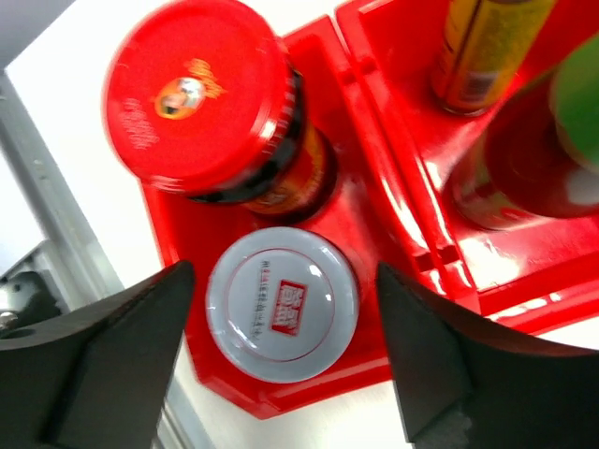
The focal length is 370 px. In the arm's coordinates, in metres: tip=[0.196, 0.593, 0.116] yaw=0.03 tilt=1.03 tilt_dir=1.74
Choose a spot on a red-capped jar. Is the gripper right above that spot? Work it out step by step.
Red-capped jar: at (207, 117)
Spot straight below the gripper: (284, 270)
Error right in the picture ~ -0.010 m
Error up in the picture ~ 0.045 m
Picture right, in the arm's axes = (cos(yaw), sin(yaw)) = (cos(0.03), sin(0.03)) = (1.000, 0.030)
Picture up, in the arm's axes = (-sin(yaw), cos(yaw)) = (-0.030, 1.000)
Move = error right * picture right + error up * picture up = -0.010 * (1.000, 0.030) + 0.045 * (-0.030, 1.000) = (-0.011, 0.045) m
New position = tip + move = (0.196, 0.593) + (-0.011, 0.045) = (0.185, 0.638) m
Length of the move = sqrt((-0.011)**2 + 0.045**2) = 0.046 m
Lined up (within 0.02 m)? 0.046 >= 0.02, so no
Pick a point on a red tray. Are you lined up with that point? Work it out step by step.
Red tray: at (531, 280)
Spot straight below the gripper: (284, 270)
Error right in the picture ~ 0.120 m
Error up in the picture ~ -0.004 m
Picture right, in the arm's axes = (cos(yaw), sin(yaw)) = (cos(0.03), sin(0.03)) = (1.000, 0.030)
Picture up, in the arm's axes = (-sin(yaw), cos(yaw)) = (-0.030, 1.000)
Move = error right * picture right + error up * picture up = 0.120 * (1.000, 0.030) + (-0.004) * (-0.030, 1.000) = (0.120, 0.000) m
New position = tip + move = (0.196, 0.593) + (0.120, 0.000) = (0.316, 0.593) m
Length of the move = sqrt(0.120**2 + 0.000**2) = 0.120 m
Lined up (within 0.02 m)? 0.120 >= 0.02, so no
